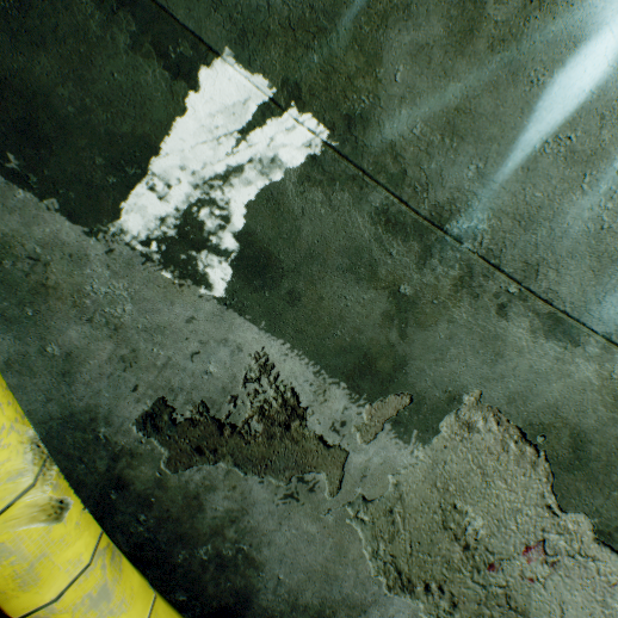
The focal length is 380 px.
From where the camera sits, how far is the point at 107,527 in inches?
81.4

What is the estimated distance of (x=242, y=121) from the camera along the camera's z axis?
67.8 inches

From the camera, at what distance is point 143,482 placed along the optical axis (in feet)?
6.71

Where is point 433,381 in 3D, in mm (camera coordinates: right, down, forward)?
(623, 365, 1962)

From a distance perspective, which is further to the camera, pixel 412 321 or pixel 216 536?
pixel 216 536

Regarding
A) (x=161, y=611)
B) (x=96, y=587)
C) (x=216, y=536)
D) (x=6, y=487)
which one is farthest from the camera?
(x=216, y=536)

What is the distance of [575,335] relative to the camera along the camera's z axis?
1.81m

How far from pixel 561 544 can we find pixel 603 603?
253mm

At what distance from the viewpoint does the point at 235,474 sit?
2075 millimetres

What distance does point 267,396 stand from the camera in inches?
79.7

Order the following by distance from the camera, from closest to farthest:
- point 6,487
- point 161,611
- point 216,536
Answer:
1. point 6,487
2. point 161,611
3. point 216,536

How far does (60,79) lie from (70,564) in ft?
6.50

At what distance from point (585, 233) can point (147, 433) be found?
2.31 metres

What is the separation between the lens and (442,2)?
1486 mm

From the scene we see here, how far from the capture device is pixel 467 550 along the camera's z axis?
1.93m

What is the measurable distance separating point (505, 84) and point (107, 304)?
79.0 inches

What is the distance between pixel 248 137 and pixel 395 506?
6.48 feet

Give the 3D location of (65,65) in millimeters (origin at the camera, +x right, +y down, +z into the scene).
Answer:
(-1027, -1023, 1556)

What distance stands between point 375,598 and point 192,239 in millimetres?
2076

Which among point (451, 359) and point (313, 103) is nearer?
point (313, 103)

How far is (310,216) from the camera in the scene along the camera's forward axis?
186 cm

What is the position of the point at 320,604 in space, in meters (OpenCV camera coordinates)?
(0.06, 1.60, 2.06)

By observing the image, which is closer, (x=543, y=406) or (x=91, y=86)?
(x=91, y=86)
